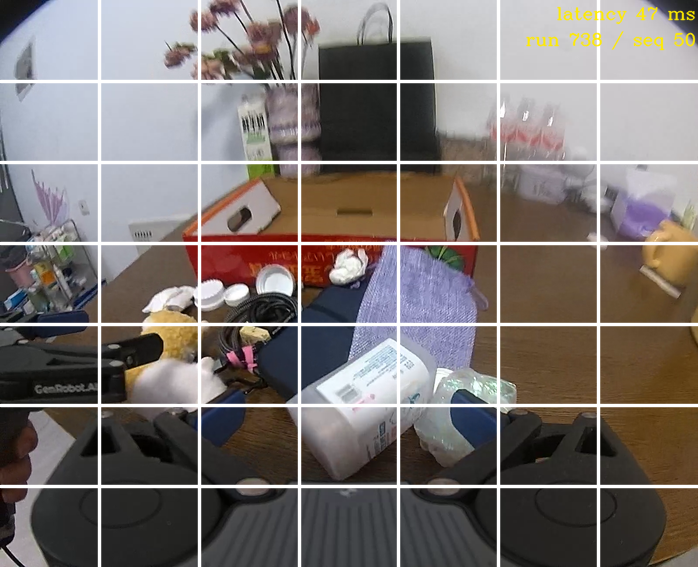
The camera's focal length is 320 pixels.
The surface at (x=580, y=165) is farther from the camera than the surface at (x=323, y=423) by 15 inches.
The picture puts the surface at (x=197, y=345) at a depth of 11 inches.
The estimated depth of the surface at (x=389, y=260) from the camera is 11 inches.
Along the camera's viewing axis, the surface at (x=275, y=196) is 21 inches out.
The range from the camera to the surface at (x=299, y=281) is 14 inches.
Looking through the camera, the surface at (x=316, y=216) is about 21 inches away.
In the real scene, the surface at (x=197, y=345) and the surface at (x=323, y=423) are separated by 7 inches, point to point.
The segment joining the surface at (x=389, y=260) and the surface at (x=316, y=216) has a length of 11 inches.
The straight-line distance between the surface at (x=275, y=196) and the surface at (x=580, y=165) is 27 inches.
